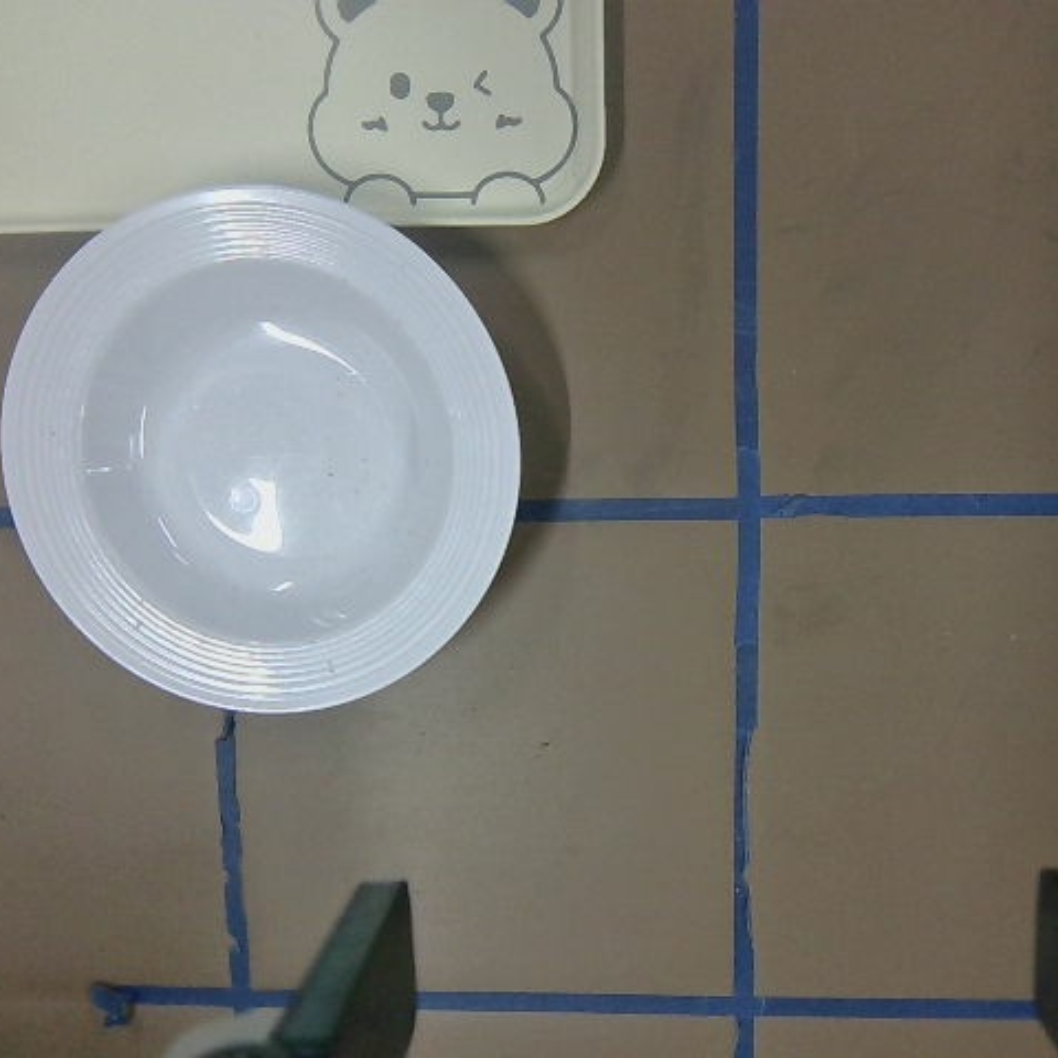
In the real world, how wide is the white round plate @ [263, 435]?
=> I'd say 220 millimetres.
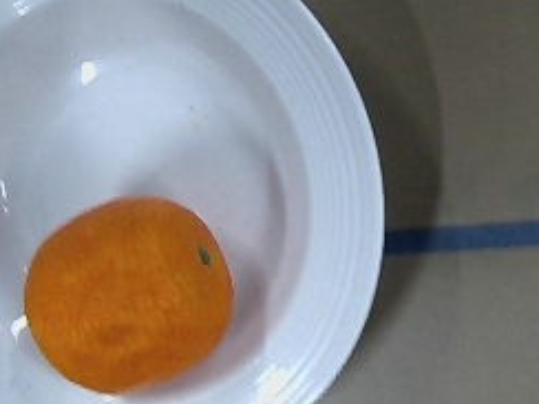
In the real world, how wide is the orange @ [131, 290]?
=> I'd say 74 millimetres.
